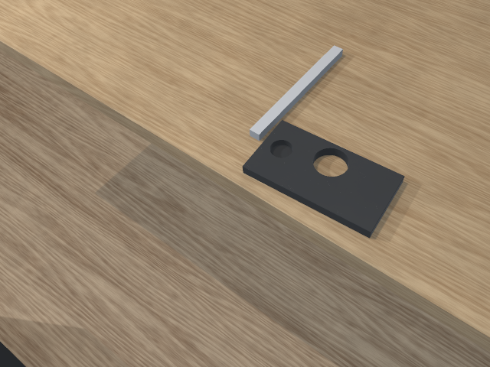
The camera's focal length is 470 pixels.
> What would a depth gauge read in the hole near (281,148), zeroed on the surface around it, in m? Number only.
0.008
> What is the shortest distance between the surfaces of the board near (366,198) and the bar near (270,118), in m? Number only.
0.008
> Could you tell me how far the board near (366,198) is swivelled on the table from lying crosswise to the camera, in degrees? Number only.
35
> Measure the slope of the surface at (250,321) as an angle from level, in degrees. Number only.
0
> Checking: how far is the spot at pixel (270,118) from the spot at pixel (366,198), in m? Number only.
0.152
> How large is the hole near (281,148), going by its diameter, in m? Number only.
0.026
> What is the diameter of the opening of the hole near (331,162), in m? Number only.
0.040
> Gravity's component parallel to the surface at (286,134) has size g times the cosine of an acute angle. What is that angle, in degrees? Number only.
90
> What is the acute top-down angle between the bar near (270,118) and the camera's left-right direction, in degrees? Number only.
52
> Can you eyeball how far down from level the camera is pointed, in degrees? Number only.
54
